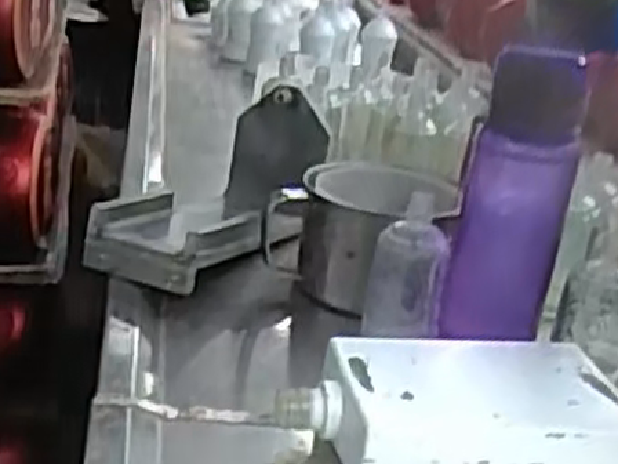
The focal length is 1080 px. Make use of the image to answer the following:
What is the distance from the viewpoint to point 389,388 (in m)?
0.649

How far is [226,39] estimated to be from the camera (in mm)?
1779

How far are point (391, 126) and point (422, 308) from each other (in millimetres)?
345

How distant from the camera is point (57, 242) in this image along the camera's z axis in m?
1.099

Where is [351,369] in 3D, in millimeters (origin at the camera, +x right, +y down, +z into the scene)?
(25, 85, 674)

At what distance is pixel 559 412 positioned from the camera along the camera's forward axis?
65.1 cm

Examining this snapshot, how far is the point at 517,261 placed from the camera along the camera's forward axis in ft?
2.665

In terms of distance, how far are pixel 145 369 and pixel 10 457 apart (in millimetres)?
384

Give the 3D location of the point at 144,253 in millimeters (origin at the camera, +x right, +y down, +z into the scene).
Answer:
(-130, 17, 842)

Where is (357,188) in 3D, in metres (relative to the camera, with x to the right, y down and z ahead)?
(0.040, -0.037, 0.939)

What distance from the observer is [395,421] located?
24.66 inches

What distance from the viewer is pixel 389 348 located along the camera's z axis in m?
0.703

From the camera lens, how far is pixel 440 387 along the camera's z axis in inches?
26.10

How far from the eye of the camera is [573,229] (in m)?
0.905

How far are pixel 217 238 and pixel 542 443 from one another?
0.330m
